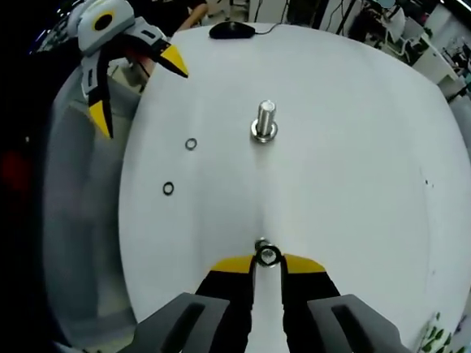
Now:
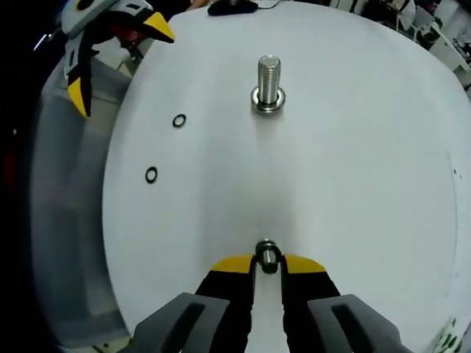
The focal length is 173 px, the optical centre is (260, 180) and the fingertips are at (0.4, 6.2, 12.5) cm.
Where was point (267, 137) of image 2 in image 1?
[263, 160]
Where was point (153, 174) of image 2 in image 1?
[170, 187]
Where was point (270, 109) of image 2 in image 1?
[265, 139]
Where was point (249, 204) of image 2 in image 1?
[248, 213]
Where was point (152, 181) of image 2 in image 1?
[169, 194]
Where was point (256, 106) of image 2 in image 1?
[254, 136]
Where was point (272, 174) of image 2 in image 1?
[267, 190]
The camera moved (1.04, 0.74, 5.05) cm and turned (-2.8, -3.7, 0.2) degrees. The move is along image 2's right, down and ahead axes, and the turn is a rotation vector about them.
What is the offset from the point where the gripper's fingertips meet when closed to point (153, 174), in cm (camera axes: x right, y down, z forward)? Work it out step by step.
In image 1: (170, 187)
Lens distortion: too large to triangulate
Depth ~ 16.2 cm
Right of the camera ~ -11.7 cm
Down from the camera ~ -0.7 cm
From the fingertips = (right, down, depth) - fingertips = (-11.7, -0.7, 16.2) - (0.4, 6.2, 12.5) = (-12.1, -6.9, 3.7) cm
Would the fingertips close on that exact spot? no
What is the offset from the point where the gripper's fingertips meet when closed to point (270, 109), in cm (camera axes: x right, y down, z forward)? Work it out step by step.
In image 1: (265, 139)
Lens distortion: too large to triangulate
Depth ~ 15.8 cm
Right of the camera ~ 1.0 cm
Down from the camera ~ -7.0 cm
From the fingertips = (right, down, depth) - fingertips = (1.0, -7.0, 15.8) - (0.4, 6.2, 12.5) = (0.6, -13.2, 3.3) cm
Would the fingertips close on that exact spot? no
